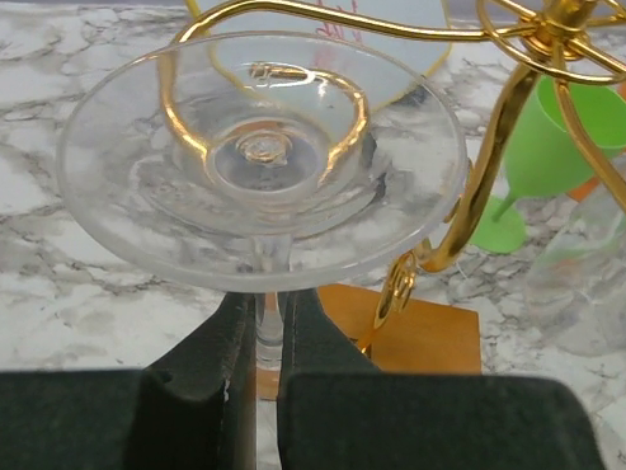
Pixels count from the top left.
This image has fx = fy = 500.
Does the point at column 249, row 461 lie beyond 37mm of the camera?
Yes.
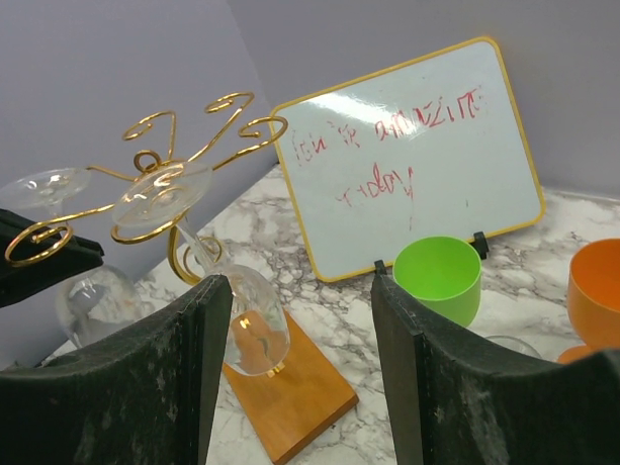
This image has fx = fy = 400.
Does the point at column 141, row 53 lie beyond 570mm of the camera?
Yes.
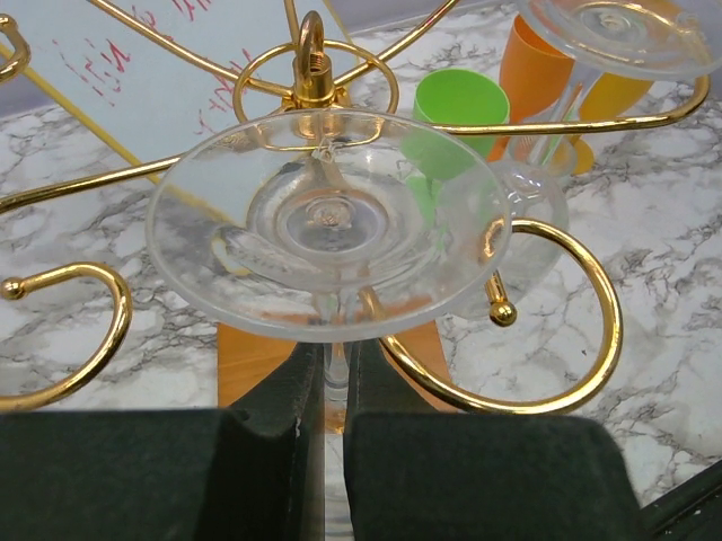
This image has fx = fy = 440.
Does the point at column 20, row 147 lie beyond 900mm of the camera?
No.
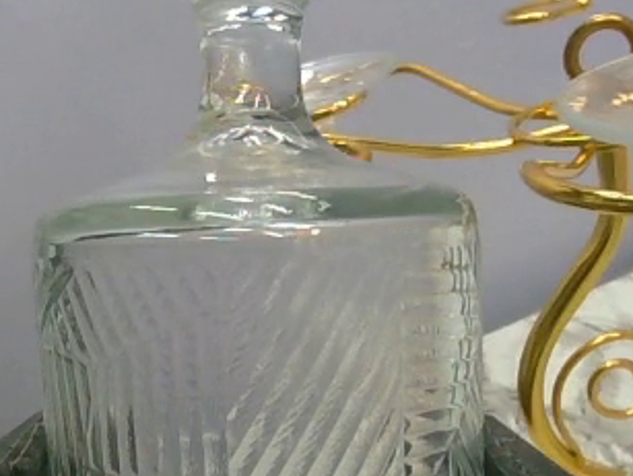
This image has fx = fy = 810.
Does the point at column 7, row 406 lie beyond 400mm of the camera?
Yes.
